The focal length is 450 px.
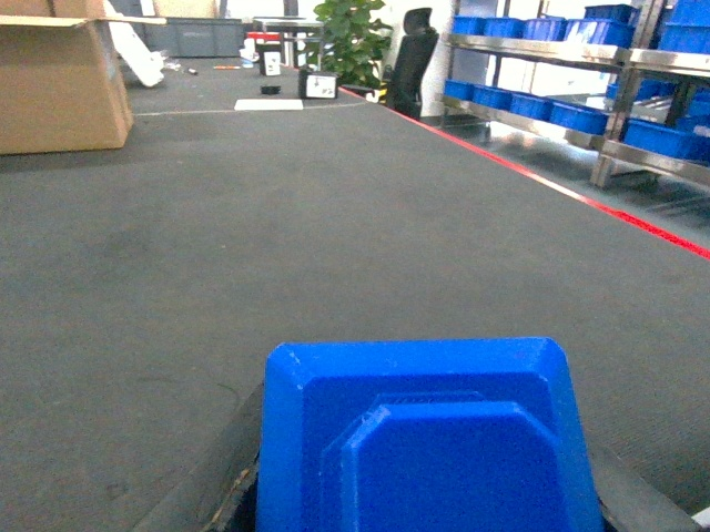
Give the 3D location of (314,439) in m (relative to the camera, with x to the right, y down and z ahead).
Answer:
(-0.007, 0.022, 0.060)

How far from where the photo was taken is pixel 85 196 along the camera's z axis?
0.749 meters

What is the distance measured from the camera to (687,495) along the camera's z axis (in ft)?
1.047

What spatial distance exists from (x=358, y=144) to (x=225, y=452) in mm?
1062

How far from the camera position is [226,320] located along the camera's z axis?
0.465 m

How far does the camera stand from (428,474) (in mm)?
59

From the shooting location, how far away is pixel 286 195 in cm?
78.2

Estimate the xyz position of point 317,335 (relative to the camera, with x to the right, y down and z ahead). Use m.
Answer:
(-0.048, 0.058, 0.449)

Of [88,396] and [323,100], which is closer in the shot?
[88,396]

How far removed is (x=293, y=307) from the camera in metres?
0.490

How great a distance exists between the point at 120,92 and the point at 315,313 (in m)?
0.900

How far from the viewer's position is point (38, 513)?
283 mm

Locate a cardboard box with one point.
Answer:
[60, 83]

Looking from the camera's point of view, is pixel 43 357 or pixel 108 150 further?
pixel 108 150

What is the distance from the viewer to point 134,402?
36.5 cm

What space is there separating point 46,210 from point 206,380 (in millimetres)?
517

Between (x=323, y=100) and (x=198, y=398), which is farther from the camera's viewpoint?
(x=323, y=100)

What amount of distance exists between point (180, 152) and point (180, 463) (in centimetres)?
82.5
